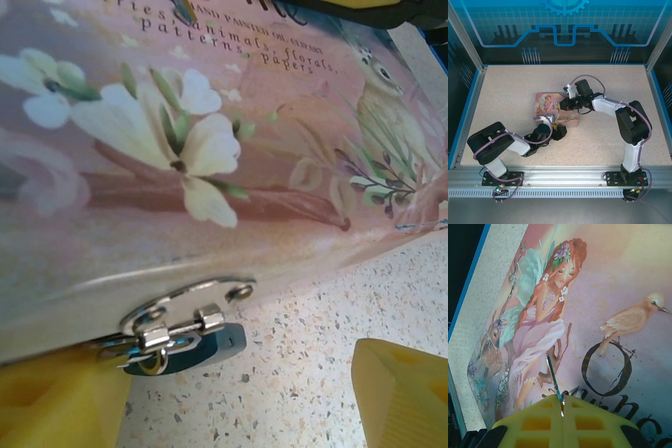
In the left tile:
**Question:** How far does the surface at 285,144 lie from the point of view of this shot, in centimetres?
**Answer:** 7.7 centimetres.

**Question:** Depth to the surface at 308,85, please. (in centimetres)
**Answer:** 8.9 centimetres.

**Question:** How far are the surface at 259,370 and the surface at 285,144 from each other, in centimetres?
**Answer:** 10.1 centimetres.

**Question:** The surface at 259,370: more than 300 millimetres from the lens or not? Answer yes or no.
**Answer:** No.

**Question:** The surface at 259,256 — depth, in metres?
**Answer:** 0.062 metres.

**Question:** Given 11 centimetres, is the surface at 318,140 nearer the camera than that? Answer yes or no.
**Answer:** Yes.

